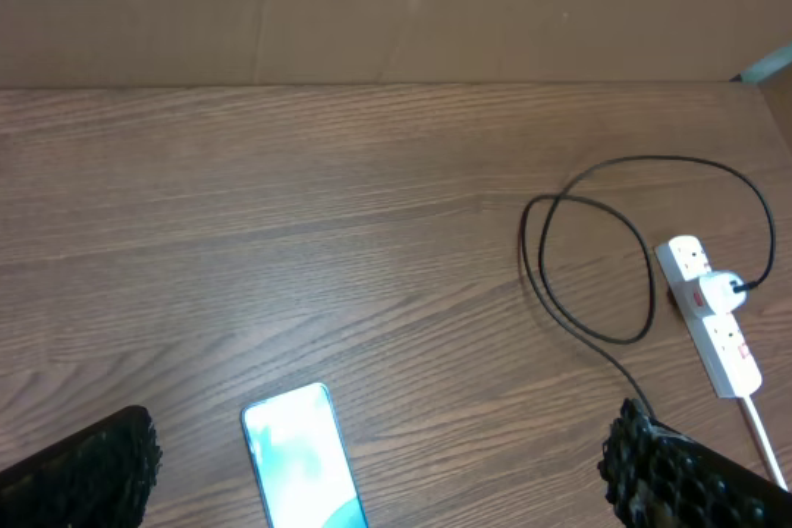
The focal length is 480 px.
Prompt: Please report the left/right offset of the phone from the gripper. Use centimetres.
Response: Left: 9 centimetres.

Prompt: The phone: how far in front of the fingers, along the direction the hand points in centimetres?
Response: 24 centimetres.

